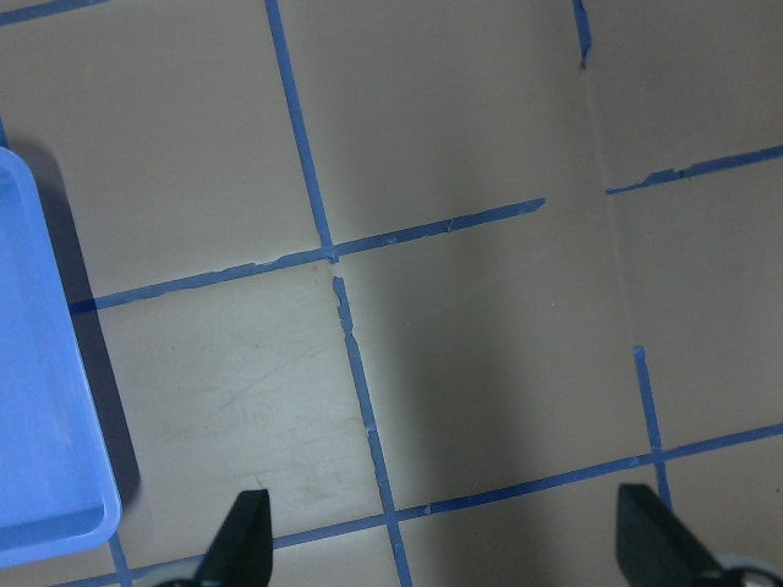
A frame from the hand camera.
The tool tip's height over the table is 323 mm.
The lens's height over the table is 477 mm.
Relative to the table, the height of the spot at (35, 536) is 20 mm.
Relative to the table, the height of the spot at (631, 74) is 0 mm.
